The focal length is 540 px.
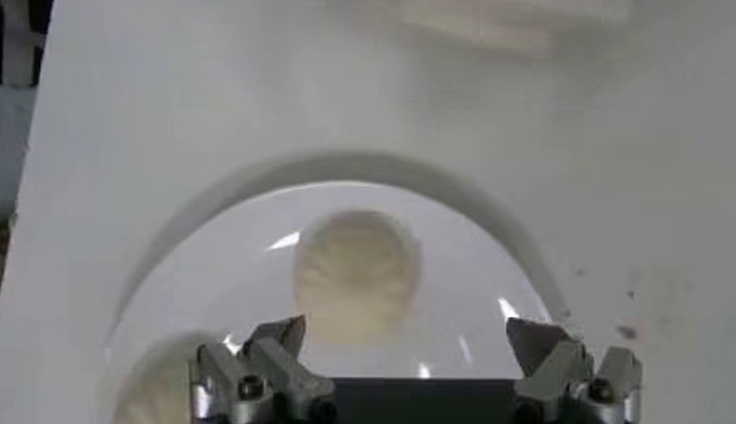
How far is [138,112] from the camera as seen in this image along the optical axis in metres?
0.38

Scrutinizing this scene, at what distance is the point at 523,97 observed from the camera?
1.305ft

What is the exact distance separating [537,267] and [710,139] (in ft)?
0.56

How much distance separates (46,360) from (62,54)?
0.689 ft

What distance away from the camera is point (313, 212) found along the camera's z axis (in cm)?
36.4

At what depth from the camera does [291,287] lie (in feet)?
1.23

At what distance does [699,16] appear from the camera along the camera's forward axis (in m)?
0.41

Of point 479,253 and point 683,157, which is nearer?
point 479,253

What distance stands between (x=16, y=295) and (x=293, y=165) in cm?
20.6

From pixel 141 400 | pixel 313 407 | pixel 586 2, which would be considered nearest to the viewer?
pixel 313 407

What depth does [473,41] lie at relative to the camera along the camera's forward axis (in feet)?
1.26

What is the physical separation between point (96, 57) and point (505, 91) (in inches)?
11.58

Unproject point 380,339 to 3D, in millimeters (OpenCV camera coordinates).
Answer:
(9, 89, 379)

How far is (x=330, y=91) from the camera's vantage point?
1.272 ft

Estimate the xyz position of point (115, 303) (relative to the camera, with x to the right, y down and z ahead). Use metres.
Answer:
(-0.173, 0.063, 0.372)

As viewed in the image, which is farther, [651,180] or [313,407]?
[651,180]

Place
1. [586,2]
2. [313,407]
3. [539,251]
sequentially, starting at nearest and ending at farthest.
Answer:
1. [313,407]
2. [586,2]
3. [539,251]

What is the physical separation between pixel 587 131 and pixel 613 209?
62mm

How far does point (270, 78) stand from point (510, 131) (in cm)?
17.9

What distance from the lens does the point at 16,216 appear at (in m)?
0.37

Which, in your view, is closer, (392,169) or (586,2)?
(586,2)

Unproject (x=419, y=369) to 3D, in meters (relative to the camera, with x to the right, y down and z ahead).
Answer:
(0.037, 0.112, 0.381)

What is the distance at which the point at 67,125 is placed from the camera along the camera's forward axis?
0.37 metres
